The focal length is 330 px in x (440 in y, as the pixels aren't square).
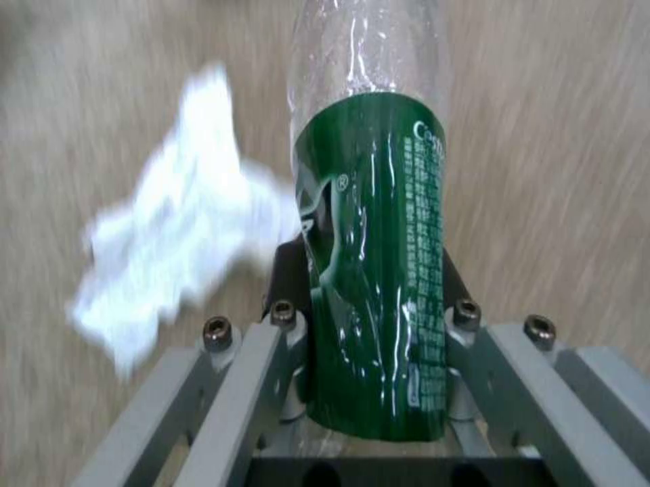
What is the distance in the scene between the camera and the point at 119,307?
14.9cm

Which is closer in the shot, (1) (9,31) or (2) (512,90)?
(2) (512,90)

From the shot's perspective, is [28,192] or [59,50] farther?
[59,50]

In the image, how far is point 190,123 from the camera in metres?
0.174

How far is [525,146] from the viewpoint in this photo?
0.168m

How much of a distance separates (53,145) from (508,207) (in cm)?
24.9

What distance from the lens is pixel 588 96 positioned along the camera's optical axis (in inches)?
6.99

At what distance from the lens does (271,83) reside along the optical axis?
188 millimetres

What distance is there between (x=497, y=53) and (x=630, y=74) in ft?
0.235

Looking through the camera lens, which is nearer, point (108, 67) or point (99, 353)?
point (99, 353)

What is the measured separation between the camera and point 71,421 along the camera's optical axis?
0.134 meters

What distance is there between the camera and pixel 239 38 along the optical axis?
0.664 feet

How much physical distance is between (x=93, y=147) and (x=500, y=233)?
221mm

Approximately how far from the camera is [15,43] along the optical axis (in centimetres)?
21.4

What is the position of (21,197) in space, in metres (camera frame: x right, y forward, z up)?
(-0.162, 0.173, 0.019)

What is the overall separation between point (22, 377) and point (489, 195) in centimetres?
22.3

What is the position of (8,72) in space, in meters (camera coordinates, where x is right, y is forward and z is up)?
(-0.200, 0.206, 0.082)
